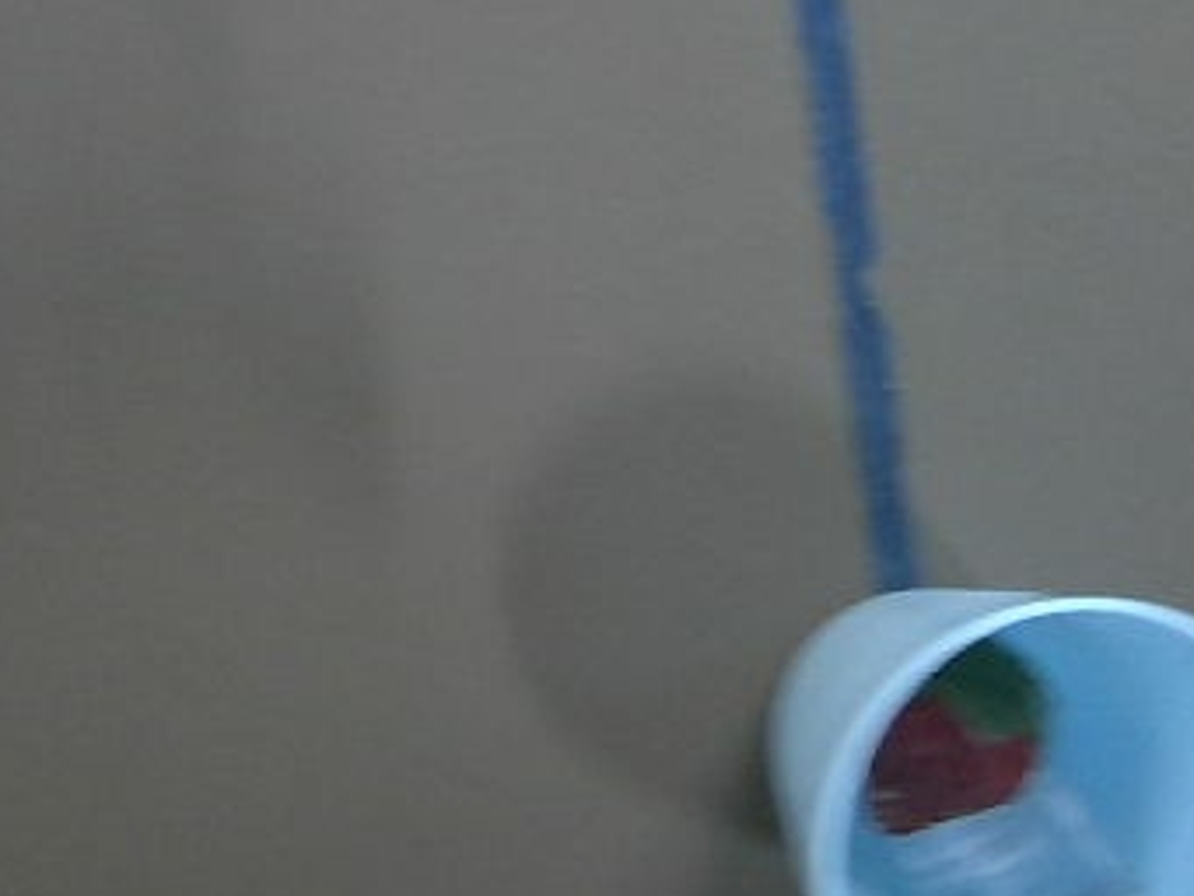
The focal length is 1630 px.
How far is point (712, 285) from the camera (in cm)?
30.3
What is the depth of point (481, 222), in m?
0.301
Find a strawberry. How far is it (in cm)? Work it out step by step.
Location: (961, 754)
Endpoints: (883, 826), (1031, 678)
Size in pixels = √((1031 − 883)² + (826 − 678)²) = 209 px
True size ≈ 3.8 cm
Distance from the camera = focal length × true size / size in pixels = 1630 × 3.8 / 209 = 29.6 cm
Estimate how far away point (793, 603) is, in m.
0.303
